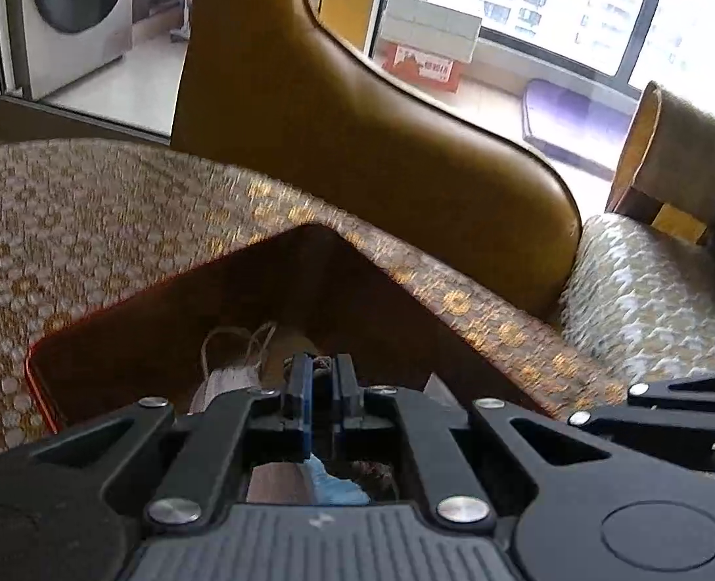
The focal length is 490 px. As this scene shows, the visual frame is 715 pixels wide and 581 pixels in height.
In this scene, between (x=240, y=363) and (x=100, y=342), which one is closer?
(x=100, y=342)

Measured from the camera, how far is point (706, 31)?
165.8cm

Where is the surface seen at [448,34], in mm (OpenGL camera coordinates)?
(394, 1043, -1806)

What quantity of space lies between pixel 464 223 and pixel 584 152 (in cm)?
145.1

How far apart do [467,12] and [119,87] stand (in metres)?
1.415

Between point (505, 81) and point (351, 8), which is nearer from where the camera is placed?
point (351, 8)

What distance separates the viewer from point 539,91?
2.040 meters

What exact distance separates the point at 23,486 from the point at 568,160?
1958 millimetres

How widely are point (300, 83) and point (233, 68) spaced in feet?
0.329

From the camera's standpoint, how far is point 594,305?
51.4cm

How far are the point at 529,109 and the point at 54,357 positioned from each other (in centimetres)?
205.4

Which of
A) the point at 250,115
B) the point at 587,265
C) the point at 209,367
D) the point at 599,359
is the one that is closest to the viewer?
the point at 209,367

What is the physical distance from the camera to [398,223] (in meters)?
0.633

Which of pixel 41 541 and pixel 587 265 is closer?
pixel 41 541

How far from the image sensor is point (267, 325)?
0.270 meters

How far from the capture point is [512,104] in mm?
2006

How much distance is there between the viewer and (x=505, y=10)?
1925mm

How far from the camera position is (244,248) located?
0.799ft

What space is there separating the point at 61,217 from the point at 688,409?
39.0 cm

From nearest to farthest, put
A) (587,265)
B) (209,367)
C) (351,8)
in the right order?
(209,367) < (587,265) < (351,8)

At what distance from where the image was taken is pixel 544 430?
8.5 cm

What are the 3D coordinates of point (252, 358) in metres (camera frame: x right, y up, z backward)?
(-0.056, -0.037, -0.259)

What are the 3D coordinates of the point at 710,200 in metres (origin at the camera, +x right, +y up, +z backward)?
(0.488, 0.109, -0.538)
